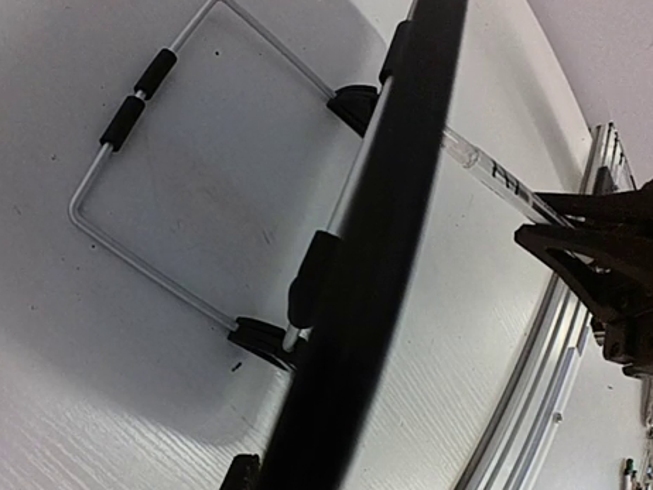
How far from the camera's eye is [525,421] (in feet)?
1.28

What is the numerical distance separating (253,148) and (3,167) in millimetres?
129

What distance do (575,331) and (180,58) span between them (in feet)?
1.55

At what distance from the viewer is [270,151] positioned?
260 millimetres

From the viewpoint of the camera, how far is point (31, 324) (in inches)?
6.73

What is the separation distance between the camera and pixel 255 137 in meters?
0.25

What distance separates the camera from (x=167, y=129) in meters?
0.22

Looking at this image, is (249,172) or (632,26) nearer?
(249,172)

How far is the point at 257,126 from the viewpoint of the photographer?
10.09 inches

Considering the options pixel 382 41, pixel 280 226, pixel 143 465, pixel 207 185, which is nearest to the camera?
pixel 143 465

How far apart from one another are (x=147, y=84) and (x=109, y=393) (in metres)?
0.15

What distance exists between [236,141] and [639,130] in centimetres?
66.7

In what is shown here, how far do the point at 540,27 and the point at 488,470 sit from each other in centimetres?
55.8

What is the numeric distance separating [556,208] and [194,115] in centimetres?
18.0

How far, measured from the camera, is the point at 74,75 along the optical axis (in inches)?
7.56

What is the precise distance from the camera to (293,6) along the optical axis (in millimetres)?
285

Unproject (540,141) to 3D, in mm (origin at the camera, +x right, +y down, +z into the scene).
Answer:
(244, -113, 501)

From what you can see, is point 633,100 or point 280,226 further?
point 633,100

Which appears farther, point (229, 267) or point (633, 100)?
point (633, 100)

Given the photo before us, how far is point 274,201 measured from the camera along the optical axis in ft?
0.85

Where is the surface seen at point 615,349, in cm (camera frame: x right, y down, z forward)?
(14.9, 5.4, 21.4)

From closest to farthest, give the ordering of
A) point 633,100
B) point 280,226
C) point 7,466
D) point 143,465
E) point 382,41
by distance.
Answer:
point 7,466
point 143,465
point 280,226
point 382,41
point 633,100

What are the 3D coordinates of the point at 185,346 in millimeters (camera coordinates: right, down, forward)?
(-65, 48, 216)
